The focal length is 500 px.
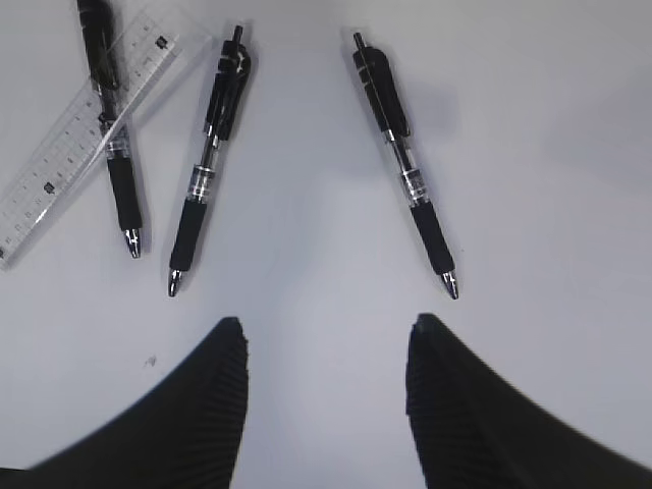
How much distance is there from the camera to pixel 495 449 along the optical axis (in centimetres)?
6.7

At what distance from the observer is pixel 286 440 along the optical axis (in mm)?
287

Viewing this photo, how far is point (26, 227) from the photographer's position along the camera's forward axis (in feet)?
0.910

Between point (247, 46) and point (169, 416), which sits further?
point (247, 46)

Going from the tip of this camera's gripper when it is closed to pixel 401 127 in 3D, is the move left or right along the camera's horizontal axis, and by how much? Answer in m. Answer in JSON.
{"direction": "right", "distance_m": 0.039}

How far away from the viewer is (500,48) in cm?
25.9

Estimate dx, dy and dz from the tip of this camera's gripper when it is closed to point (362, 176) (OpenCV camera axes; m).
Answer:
(0.020, -0.052, 0.148)

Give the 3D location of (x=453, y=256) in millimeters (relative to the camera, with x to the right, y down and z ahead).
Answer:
(68, 17, 271)

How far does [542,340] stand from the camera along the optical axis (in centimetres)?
27.4

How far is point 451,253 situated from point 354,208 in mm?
58

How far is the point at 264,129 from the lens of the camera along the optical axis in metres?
0.269

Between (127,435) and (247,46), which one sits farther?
(247,46)

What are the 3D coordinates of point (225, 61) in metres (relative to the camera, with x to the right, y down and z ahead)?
(-0.052, -0.084, 0.257)

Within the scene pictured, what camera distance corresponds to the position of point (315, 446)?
0.287 m

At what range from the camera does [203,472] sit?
8.2 cm

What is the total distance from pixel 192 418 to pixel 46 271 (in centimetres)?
24.8

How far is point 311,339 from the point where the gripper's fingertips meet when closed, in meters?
0.164

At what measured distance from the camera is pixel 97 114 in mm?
263

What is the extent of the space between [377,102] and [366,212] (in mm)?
58

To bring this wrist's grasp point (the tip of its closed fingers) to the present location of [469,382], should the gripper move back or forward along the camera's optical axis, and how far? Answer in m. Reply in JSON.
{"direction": "back", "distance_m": 0.035}

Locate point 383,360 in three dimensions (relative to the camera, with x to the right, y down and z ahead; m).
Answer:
(0.031, 0.075, 0.280)

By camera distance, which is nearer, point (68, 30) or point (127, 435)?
point (127, 435)

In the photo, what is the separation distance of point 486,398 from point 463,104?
0.208 metres

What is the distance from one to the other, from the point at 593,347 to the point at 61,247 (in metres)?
0.297

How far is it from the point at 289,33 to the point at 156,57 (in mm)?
69
